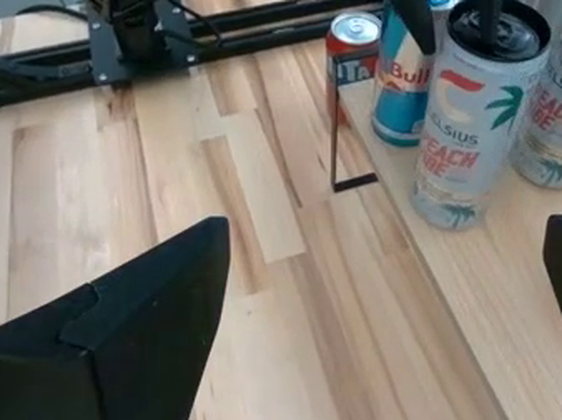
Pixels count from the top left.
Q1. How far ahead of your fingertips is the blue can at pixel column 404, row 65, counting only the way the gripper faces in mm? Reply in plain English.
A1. It's 258 millimeters.

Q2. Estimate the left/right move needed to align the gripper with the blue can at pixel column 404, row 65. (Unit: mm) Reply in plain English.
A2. Around 30 millimeters right.

